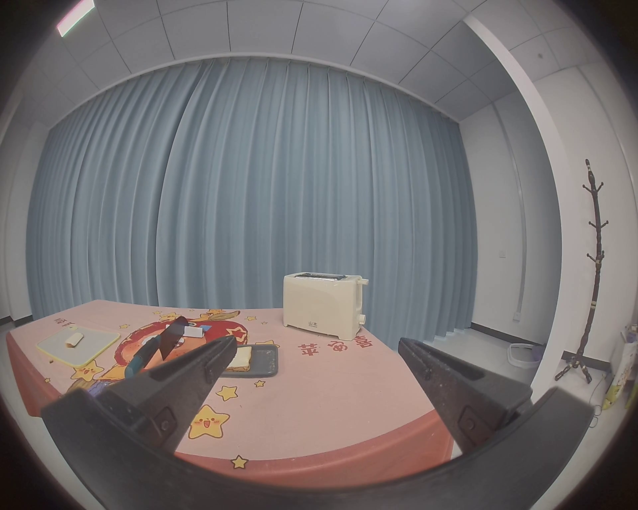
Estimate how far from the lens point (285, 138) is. 1143 millimeters
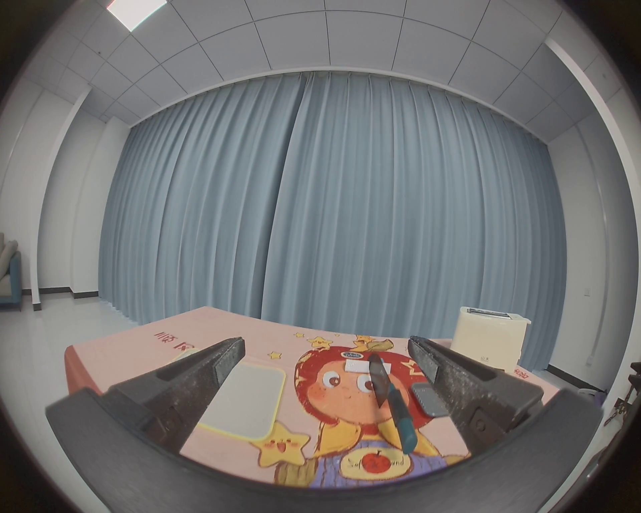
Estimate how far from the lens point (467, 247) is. 1044 millimeters
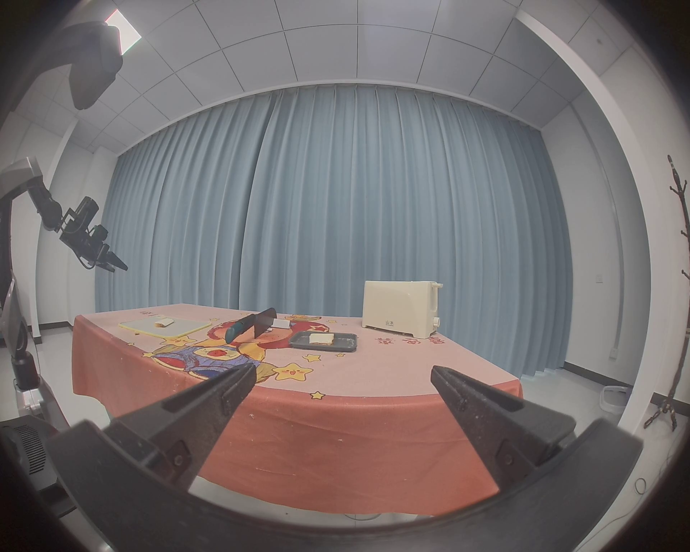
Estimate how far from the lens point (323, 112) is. 1368 millimeters
